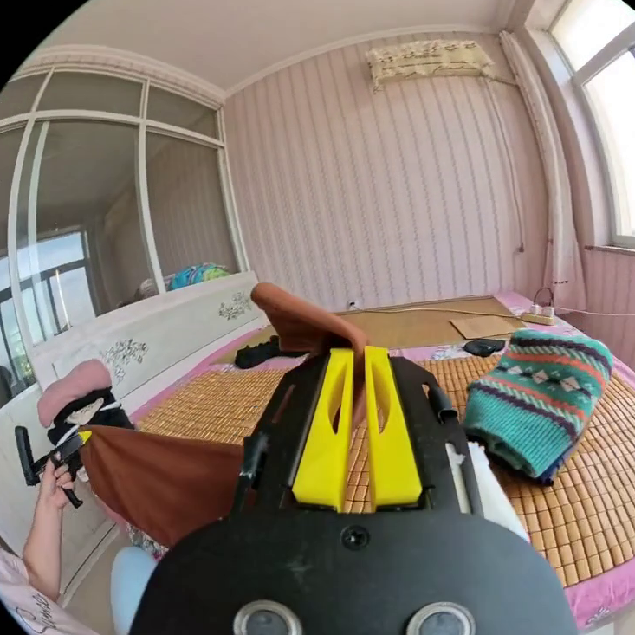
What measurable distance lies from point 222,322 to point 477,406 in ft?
6.073

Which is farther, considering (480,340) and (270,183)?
(270,183)

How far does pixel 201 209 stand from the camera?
2.338 m

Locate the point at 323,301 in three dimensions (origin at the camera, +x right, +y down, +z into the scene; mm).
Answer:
(53, -151, 2232)

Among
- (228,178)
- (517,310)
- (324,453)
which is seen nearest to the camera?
(324,453)

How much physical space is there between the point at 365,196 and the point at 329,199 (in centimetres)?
30.0

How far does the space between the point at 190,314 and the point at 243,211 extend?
46.26 inches

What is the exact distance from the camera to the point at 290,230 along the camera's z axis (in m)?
2.163

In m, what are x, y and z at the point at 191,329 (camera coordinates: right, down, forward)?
(-0.895, 0.065, 1.623)

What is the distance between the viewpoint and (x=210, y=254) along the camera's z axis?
2427mm

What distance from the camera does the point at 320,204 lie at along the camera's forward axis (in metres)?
2.003

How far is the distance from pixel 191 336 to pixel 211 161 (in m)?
1.814

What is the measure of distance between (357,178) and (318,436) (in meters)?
2.146

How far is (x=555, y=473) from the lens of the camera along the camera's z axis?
10.00 inches

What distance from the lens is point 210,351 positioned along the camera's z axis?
1734mm

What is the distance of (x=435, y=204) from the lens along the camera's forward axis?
5.491ft

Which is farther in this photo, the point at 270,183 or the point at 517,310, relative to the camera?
the point at 270,183

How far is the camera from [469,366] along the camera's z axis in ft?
2.607

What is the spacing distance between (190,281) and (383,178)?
176.6 centimetres

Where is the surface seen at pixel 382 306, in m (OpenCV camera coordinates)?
(0.556, -0.104, 2.054)

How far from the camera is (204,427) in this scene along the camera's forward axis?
0.856 meters

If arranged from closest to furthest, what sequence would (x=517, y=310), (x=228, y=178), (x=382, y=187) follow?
(x=517, y=310), (x=382, y=187), (x=228, y=178)

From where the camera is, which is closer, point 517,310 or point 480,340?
point 480,340
